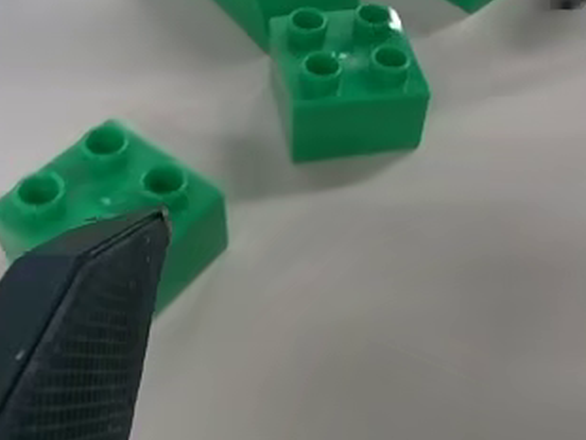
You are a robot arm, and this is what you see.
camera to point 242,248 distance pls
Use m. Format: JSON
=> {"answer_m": 0.165}
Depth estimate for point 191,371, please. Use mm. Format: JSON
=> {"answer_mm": 147}
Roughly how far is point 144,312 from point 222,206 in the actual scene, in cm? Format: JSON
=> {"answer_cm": 6.0}
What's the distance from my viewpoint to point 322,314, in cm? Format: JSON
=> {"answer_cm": 15.4}
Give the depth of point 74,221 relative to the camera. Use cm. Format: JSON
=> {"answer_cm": 14.5}
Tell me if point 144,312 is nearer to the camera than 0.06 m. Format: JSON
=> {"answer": false}
